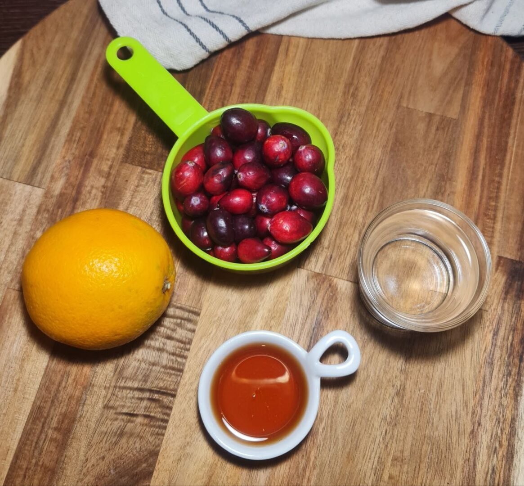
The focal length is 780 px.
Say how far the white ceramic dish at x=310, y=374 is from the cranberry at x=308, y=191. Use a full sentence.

Measured point to point, the white ceramic dish at x=310, y=374 and the cranberry at x=308, y=191 are 3.7 inches apart.

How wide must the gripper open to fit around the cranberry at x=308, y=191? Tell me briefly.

For the cranberry at x=308, y=191, the width is 0.7 inches.

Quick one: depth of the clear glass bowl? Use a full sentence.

Along the camera's viewing axis, the clear glass bowl is 17.4 inches out.

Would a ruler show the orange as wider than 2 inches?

yes

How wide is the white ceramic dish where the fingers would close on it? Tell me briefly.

The white ceramic dish measures 2.4 inches across.

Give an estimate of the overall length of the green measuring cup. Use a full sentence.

The real-world length of the green measuring cup comes to approximately 6.0 inches.

